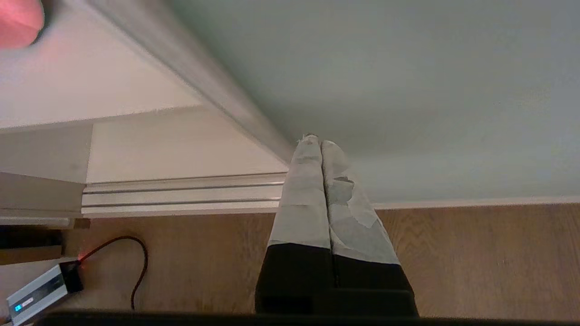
Input: Is the spot at pixel x=170, y=242 located more distant from the camera compared to the spot at pixel x=520, y=254?
Output: Yep
Input: Tell me the distance from the viewpoint to the spot at pixel x=192, y=301. (in inches) Leave out the unit.
Output: 34.3
Input: Work out how far the spot at pixel x=38, y=229 is from the camera's viewpoint. (in inches) Leave out the unit.
Output: 38.1
Input: Tell me the distance from the camera to the spot at pixel x=205, y=164. (in inches) Leave out the unit.
Output: 34.5
Input: Camera-to-spot at pixel x=237, y=298 range, in inches? Leave out the unit.
Output: 33.4
Input: What depth does the camera see the spot at pixel x=50, y=186 at, in inches? Leave out the unit.
Output: 32.6
Input: Distance from the spot at pixel x=192, y=301 to the spot at pixel x=237, y=298, in inches? Leave out the unit.
Output: 5.6
Input: Between the spot at pixel x=50, y=186 and the spot at pixel x=205, y=164, what's the distance, in inches? Leave out the unit.
Output: 17.4
